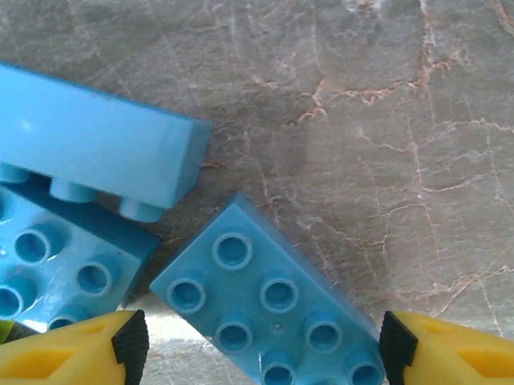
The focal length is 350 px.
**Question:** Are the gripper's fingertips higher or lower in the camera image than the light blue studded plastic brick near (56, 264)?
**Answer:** Lower

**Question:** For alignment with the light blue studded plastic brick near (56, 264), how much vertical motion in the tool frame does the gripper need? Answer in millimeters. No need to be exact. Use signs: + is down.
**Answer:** -18

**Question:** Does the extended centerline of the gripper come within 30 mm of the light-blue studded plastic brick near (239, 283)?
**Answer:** Yes

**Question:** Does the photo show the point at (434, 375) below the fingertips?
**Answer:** Yes

